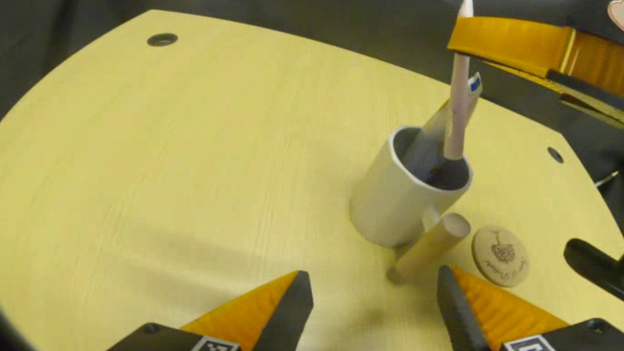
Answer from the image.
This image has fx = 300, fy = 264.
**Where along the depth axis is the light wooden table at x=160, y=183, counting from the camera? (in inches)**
Roughly 10.3 inches.

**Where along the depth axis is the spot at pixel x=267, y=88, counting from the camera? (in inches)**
Roughly 15.2 inches.

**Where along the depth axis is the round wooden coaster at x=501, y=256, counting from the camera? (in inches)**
Roughly 10.8 inches.

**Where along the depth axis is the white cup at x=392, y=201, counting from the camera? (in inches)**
Roughly 8.7 inches.

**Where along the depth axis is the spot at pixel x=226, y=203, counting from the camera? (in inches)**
Roughly 10.4 inches.

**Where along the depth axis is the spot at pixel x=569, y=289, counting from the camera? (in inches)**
Roughly 9.8 inches.

